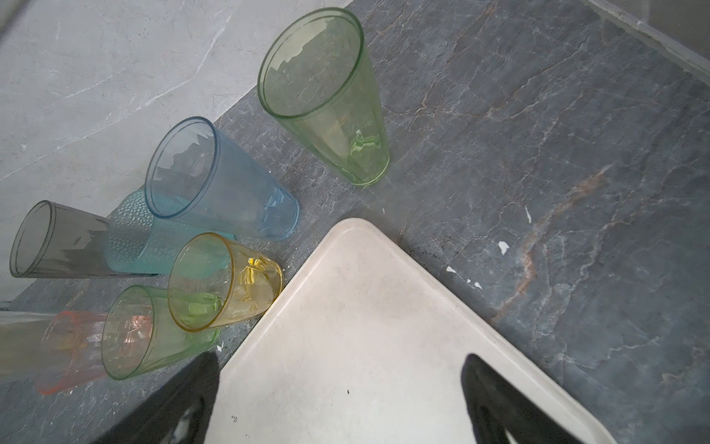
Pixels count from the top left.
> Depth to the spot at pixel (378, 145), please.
Maybe 9 inches.
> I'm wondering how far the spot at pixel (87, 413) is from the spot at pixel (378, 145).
22 inches or so.
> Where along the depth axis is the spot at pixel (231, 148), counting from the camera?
8 inches from the camera.
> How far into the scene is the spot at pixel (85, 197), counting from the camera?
Close to 18 inches.
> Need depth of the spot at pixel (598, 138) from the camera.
Close to 8 inches.
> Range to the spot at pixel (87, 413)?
Somewhere near 15 inches.
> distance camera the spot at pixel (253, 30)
About 14 inches.
